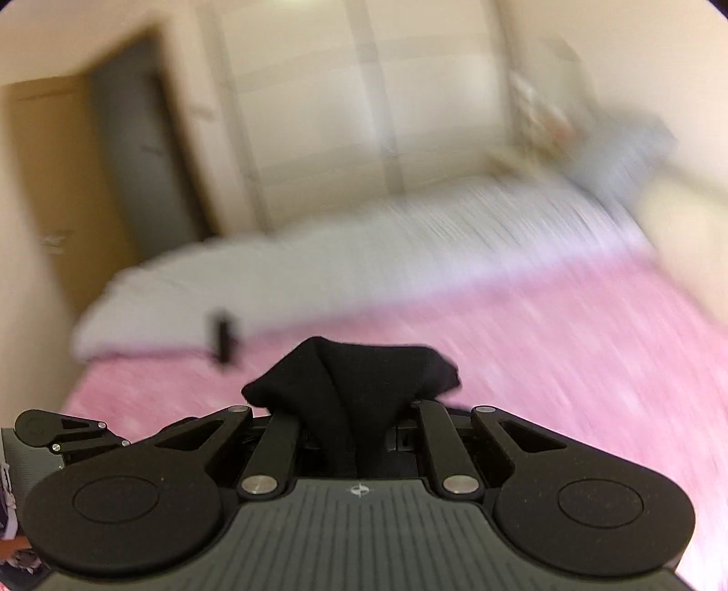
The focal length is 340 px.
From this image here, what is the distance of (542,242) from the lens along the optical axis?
849 millimetres

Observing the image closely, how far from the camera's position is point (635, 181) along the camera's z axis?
77.8 cm

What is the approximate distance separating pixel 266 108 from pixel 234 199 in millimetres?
646

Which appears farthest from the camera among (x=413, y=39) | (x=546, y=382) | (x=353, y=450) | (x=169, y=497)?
(x=413, y=39)

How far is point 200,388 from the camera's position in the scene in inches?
31.10

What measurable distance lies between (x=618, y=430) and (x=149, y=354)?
1232 millimetres

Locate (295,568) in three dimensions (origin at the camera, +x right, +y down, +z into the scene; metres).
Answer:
(-0.010, 0.037, 0.038)

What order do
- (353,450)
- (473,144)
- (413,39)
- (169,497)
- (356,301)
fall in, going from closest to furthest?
(169,497) < (353,450) < (356,301) < (413,39) < (473,144)

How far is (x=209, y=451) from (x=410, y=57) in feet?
7.03

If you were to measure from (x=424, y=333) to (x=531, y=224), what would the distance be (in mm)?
473

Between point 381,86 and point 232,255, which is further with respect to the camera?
point 381,86

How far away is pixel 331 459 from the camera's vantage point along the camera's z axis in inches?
3.47

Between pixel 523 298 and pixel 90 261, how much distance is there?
2374mm

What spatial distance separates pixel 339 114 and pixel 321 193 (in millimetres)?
524

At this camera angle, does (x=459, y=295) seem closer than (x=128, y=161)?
Yes

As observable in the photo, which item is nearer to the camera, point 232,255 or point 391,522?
point 391,522

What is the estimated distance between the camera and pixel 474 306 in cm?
84.2

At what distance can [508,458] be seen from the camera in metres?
0.07

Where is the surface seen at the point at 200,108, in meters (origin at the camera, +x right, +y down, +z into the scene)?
(-1.052, -1.310, 1.679)

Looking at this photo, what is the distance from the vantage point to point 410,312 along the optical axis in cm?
87.5

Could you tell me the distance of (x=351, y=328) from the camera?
2.849 feet

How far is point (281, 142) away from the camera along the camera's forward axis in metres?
1.86

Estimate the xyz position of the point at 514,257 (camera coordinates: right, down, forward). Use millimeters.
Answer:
(403, -156, 854)
